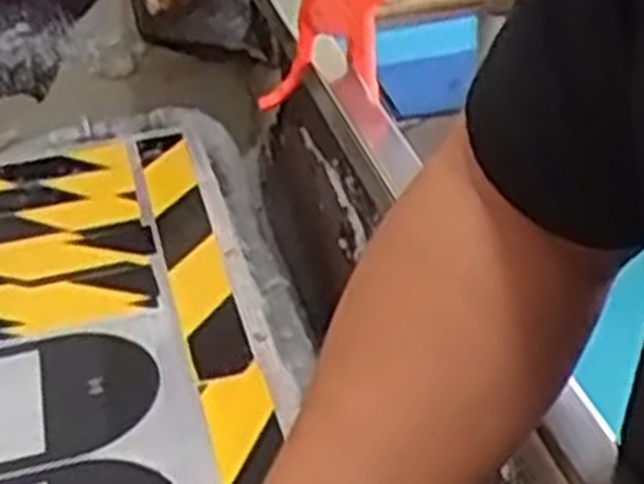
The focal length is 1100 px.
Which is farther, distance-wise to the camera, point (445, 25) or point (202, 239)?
point (445, 25)

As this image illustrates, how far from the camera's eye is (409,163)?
0.820 meters

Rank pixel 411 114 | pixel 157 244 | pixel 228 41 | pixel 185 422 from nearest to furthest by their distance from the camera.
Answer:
1. pixel 185 422
2. pixel 157 244
3. pixel 228 41
4. pixel 411 114

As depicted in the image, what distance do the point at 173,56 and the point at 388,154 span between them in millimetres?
342

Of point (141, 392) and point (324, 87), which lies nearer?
point (141, 392)

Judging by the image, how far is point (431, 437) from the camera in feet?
1.363

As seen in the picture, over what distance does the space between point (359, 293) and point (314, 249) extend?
59.1 cm

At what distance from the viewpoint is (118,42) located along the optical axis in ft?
3.562

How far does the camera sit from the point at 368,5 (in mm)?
736

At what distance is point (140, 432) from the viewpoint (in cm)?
63.6

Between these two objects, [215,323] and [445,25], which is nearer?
[215,323]

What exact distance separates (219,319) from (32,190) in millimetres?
236

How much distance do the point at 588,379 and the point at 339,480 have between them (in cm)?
11.9

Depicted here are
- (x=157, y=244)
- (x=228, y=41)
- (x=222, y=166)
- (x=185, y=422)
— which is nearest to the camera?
(x=185, y=422)

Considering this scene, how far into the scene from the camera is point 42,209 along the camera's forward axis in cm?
84.1

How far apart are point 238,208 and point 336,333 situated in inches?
16.06

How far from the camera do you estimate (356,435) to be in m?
0.414

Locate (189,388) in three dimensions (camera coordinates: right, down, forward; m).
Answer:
(-0.079, 0.087, 0.664)

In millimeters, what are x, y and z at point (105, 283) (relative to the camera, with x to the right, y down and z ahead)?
(-149, 28, 769)

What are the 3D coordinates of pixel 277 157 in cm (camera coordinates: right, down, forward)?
(-4.6, -8.8, 114.6)

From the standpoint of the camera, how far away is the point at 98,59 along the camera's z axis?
3.581 ft

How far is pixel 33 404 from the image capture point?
2.152 feet

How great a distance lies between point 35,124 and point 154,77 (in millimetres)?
126
